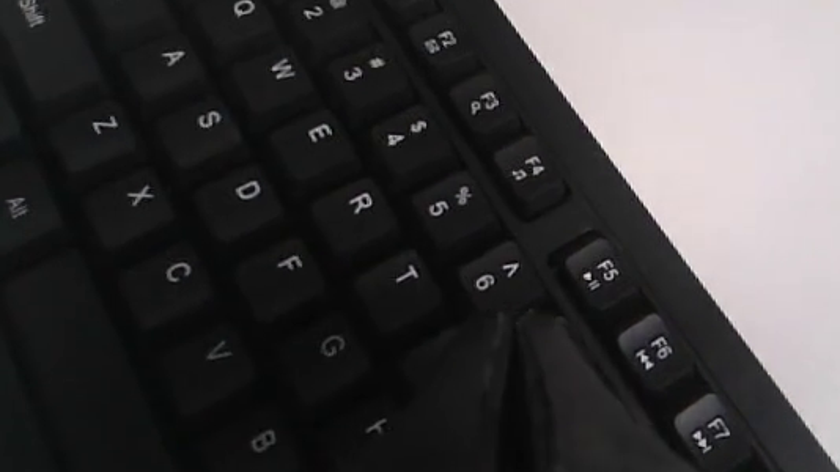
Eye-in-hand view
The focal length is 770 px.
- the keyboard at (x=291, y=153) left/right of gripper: left
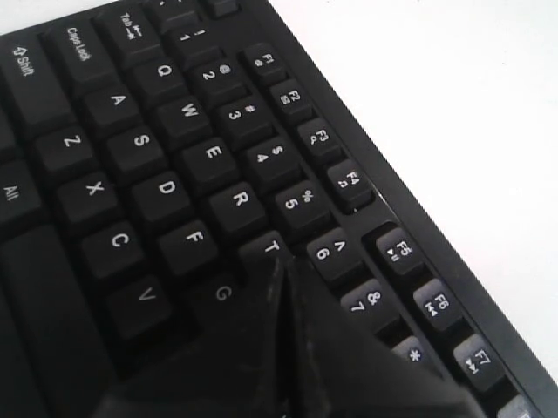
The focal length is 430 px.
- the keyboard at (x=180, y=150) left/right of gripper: left
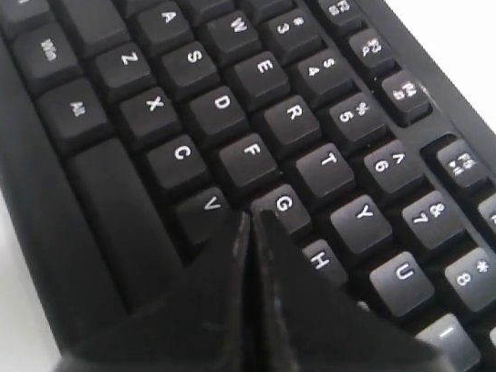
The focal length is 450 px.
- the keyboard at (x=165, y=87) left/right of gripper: left
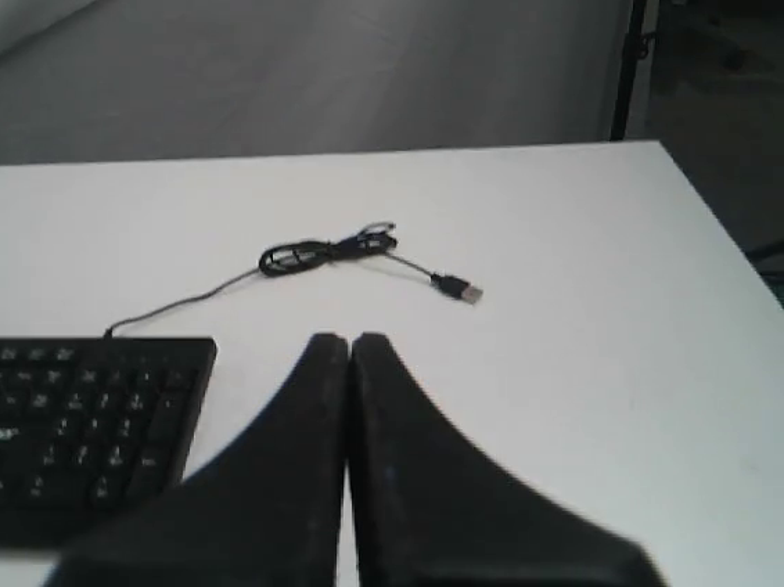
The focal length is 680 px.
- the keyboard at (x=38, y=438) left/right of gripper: left
